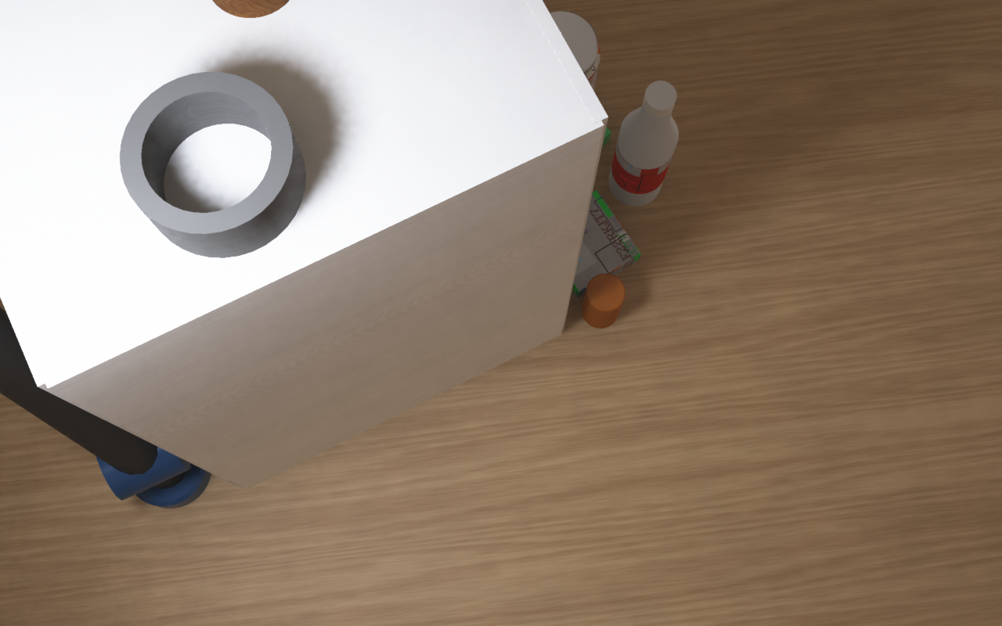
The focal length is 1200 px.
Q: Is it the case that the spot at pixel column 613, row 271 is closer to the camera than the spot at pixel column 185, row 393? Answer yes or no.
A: No
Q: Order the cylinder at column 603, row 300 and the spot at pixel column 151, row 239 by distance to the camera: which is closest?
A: The spot at pixel column 151, row 239
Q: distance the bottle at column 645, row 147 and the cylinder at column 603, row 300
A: 0.16 m
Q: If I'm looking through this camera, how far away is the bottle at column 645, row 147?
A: 1.20 m
